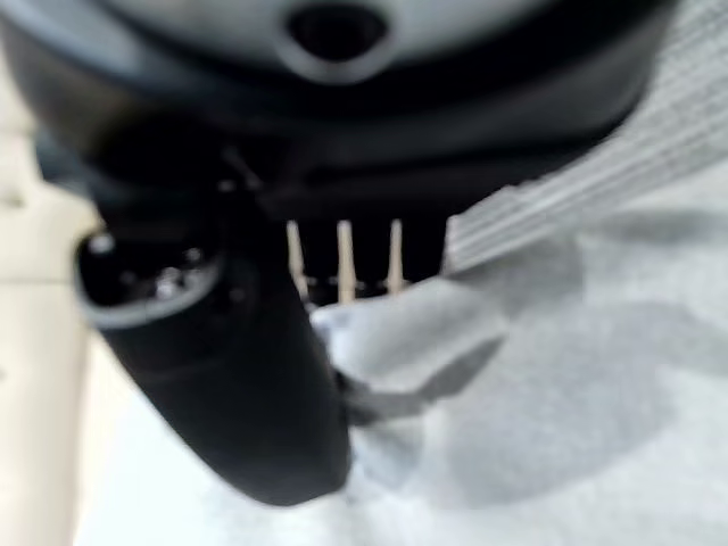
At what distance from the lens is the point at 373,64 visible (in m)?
0.043

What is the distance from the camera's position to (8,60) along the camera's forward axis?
1.70 inches

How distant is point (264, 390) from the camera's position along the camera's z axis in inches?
2.75

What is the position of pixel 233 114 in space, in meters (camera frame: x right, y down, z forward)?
(-0.017, -0.022, 0.045)

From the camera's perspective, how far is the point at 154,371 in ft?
0.203

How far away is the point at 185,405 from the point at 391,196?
0.057 m

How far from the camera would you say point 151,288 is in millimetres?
61

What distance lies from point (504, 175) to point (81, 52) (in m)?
0.063

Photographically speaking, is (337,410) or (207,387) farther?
(337,410)

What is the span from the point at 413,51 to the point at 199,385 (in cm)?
6.5

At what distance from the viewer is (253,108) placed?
44 millimetres

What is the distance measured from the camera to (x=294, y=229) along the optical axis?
0.117 metres

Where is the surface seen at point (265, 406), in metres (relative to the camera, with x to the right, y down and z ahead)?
(-0.020, 0.026, 0.072)

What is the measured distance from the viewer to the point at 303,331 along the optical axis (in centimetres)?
7.5

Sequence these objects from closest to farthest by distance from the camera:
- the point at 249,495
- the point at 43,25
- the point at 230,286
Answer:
1. the point at 43,25
2. the point at 230,286
3. the point at 249,495

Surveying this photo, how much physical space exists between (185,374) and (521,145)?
7.0 centimetres

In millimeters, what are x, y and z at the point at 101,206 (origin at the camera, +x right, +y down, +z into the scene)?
(-43, -13, 56)

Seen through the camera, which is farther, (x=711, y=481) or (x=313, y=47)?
(x=711, y=481)

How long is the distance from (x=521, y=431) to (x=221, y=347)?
0.426 ft

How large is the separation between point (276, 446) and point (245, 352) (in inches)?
1.16

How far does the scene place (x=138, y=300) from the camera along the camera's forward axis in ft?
0.197

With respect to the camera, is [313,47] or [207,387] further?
[207,387]

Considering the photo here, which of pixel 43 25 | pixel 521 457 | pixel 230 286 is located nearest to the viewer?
pixel 43 25
